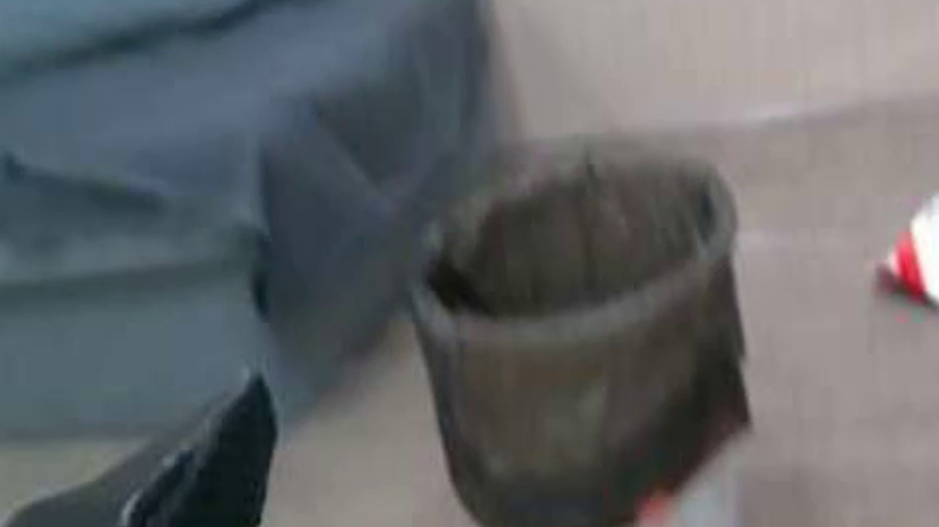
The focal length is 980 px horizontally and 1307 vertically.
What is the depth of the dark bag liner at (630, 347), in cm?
64.1
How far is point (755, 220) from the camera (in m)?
1.31
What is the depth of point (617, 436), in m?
0.62
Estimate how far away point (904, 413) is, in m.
0.90
